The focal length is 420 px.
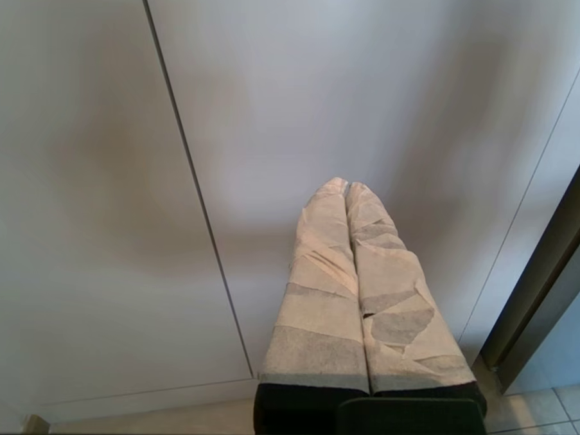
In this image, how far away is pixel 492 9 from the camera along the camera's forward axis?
412mm

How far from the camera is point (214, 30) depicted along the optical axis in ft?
1.31

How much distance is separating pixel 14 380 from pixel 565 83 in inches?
40.77

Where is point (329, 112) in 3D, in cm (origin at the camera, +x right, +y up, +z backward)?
(4.4, 11.9, -47.8)

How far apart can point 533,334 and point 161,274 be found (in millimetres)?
720

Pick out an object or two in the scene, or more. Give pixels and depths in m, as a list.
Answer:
- cabinet doors (57, 175): 0.496 m

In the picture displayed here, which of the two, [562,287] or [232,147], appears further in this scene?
[562,287]

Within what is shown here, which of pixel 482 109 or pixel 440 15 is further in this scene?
pixel 482 109

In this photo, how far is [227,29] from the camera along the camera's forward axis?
400 millimetres

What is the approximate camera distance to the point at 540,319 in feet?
2.58

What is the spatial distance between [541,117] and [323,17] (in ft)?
1.03

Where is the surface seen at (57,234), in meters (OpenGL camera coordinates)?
(-0.304, -0.023, -0.563)

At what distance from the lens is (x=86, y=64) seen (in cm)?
40.9

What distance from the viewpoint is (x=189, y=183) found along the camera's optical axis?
0.53m

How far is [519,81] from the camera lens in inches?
18.69

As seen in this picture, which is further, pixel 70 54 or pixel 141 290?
pixel 141 290

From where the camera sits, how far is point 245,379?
94.1 cm

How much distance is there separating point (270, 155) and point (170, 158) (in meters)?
0.12
